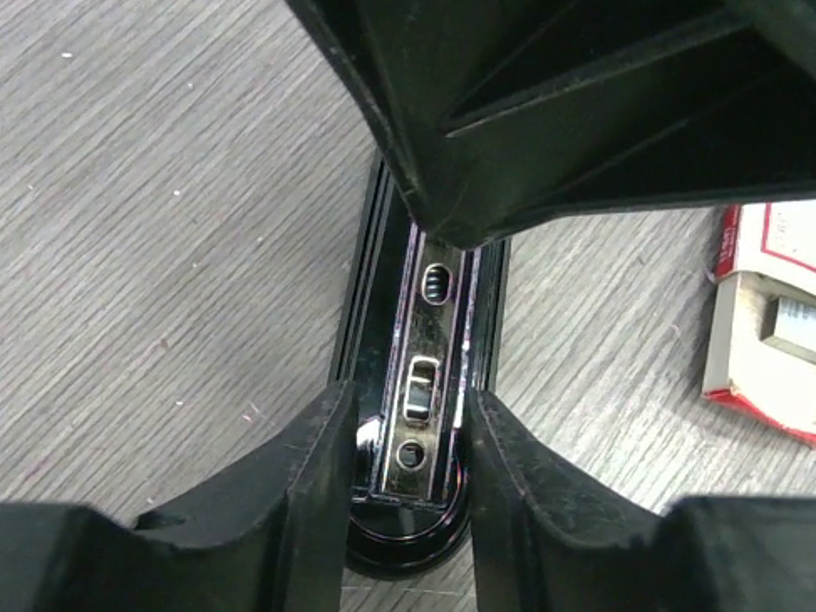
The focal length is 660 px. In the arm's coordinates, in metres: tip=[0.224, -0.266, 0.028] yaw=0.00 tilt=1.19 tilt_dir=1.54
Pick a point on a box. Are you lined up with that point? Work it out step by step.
Box: pixel (795, 260)
Going straight down, the gripper lands at: (407, 397)
Gap right in the picture: about 0.099 m
Gap up in the picture: about 0.037 m
Picture right, in the arm's axes = (cos(yaw), sin(yaw)) = (cos(0.00), sin(0.00)) = (1.000, 0.000)
Picture up, in the arm's axes = (-sin(yaw), cos(yaw)) = (0.000, 1.000)
Move = gap right * picture right + gap up * picture up = 0.099 * (1.000, 0.000) + 0.037 * (0.000, 1.000) = (0.099, 0.037) m
Goal = tip + move = (0.224, -0.266) + (0.099, 0.037) = (0.323, -0.229) m
Distance to move = sqrt(0.099^2 + 0.037^2) = 0.106 m
Lined up (within 0.02 m)? 0.106 >= 0.02, so no
